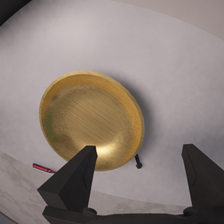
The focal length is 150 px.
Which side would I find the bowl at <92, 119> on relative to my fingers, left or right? left
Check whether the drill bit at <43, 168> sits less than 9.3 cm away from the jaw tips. nope
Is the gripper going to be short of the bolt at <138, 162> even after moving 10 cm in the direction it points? nope
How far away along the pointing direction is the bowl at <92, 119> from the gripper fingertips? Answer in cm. 6.4
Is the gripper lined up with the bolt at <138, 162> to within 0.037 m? nope
